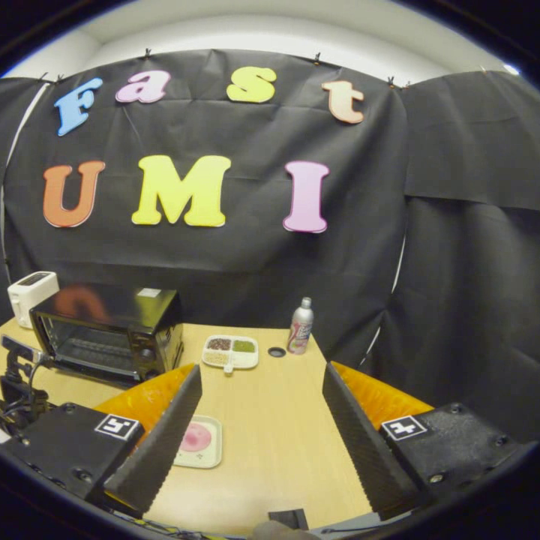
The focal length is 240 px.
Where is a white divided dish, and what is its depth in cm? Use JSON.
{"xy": [217, 357], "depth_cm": 62.5}
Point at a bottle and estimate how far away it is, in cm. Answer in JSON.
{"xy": [300, 331], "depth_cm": 67.7}
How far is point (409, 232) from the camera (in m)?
0.821
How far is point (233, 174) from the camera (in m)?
0.776
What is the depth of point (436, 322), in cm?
65.0
